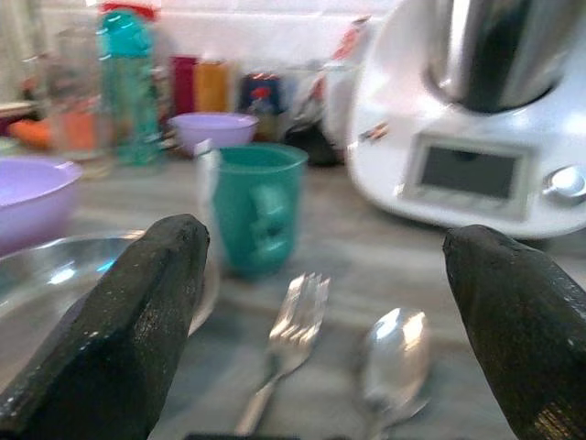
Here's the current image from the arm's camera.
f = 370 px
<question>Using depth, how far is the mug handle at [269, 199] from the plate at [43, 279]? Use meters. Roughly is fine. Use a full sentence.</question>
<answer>The mug handle at [269, 199] and the plate at [43, 279] are 0.16 meters apart.</answer>
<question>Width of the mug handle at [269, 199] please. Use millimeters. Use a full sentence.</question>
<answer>Side to side, the width of the mug handle at [269, 199] is about 22 millimeters.</answer>
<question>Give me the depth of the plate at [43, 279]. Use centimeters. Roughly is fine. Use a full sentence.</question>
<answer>From where the picture was taken, the plate at [43, 279] is about 24 centimeters away.</answer>
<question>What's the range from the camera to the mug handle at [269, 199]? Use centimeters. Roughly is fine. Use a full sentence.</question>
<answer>The mug handle at [269, 199] lies at roughly 23 centimeters from the camera.</answer>
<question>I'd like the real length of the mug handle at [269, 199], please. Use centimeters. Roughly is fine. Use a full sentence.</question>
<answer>The estimated length of the mug handle at [269, 199] is 5 centimeters.</answer>
